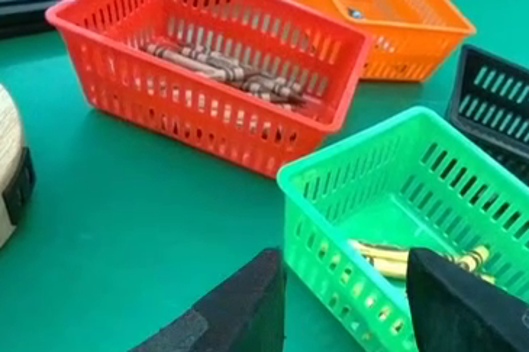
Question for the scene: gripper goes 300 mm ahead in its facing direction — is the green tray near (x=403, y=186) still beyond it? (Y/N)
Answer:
N.
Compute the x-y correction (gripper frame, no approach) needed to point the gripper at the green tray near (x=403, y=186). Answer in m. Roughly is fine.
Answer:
right: 0.05 and down: 0.04
